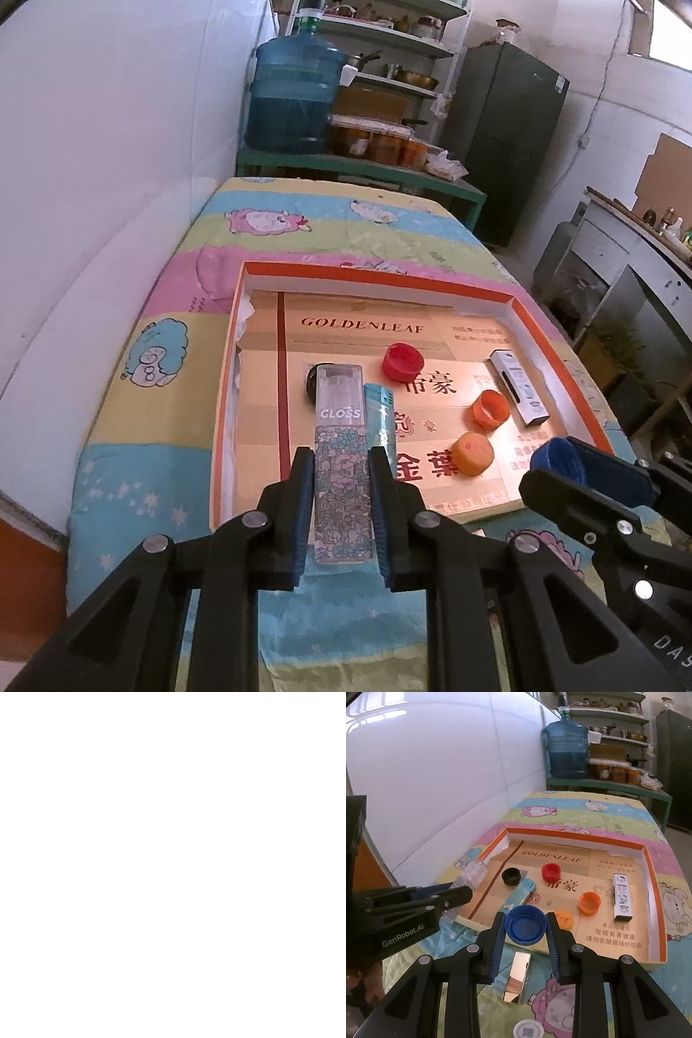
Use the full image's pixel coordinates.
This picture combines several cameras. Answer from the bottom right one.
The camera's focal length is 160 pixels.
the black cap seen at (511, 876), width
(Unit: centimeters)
3.2 centimeters

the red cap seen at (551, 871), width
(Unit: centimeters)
3.0 centimeters

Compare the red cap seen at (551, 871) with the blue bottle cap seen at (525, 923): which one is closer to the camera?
The blue bottle cap

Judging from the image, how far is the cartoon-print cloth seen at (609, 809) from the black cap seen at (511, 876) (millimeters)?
425 millimeters

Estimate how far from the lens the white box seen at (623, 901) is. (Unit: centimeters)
19.7 centimeters

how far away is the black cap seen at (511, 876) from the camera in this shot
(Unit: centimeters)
26.6 centimeters

